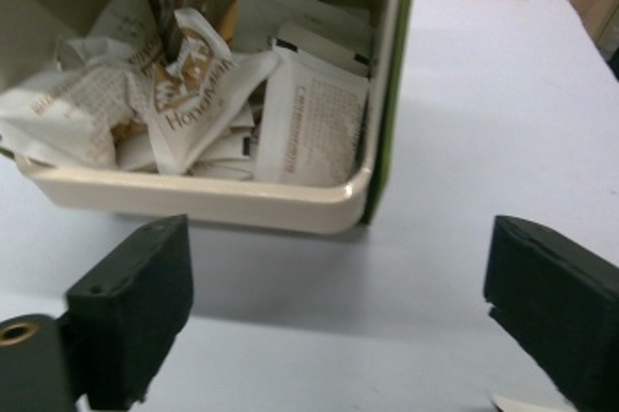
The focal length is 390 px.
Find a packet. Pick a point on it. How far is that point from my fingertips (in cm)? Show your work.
Where the fingertips would meet: at (337, 241), depth ≈ 11.2 cm
Packet: at (204, 85), depth ≈ 14.5 cm
Forward = object depth − fingertip depth = 14.5 − 11.2 = 3.3 cm
Right of the fingertips ≈ -4.8 cm
Down from the fingertips ≈ -5.7 cm
Total distance = √(forward² + right² + down²) = √(3.3² + (-4.8)² + (-5.7)²) = 8.1 cm
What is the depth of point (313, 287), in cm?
17.4
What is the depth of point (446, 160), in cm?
22.0
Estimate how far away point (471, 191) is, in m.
0.204
